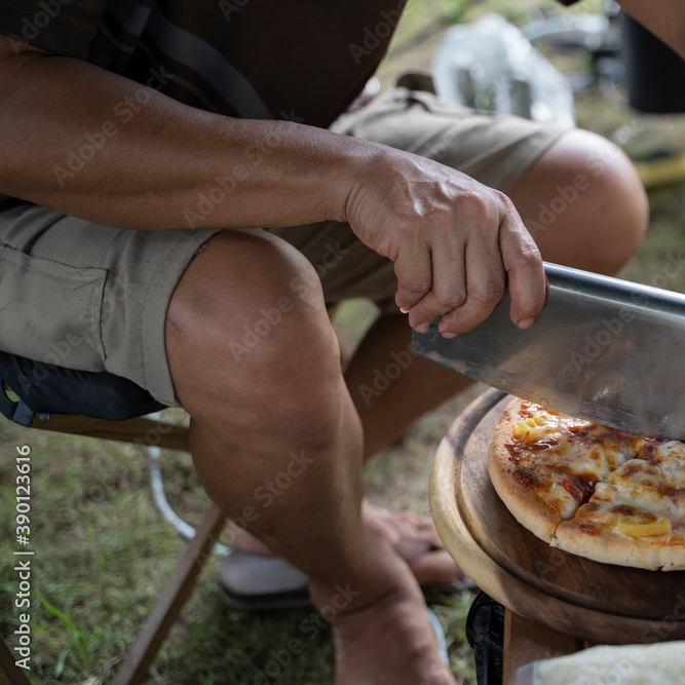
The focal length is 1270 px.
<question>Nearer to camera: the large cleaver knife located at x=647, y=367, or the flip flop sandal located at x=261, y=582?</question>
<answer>large cleaver knife</answer>
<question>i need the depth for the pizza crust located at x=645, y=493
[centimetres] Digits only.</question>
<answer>86.0</answer>
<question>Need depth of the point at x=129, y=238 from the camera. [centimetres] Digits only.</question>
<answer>94.8</answer>
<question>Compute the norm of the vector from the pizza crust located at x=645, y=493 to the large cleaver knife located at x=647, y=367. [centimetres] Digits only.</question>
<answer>8.7</answer>
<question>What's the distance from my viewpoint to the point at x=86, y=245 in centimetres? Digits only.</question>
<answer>95.9</answer>
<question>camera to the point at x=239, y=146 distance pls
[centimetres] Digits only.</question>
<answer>90.5</answer>
